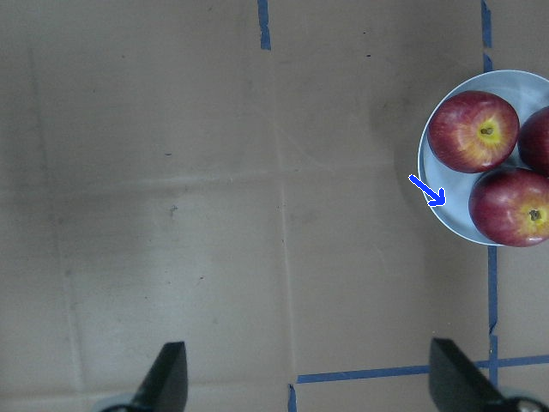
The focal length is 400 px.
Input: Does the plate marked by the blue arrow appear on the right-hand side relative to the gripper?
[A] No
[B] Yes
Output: B
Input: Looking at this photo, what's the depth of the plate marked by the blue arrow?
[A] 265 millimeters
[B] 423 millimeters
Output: B
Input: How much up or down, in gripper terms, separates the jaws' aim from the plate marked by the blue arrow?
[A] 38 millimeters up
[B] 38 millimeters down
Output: A
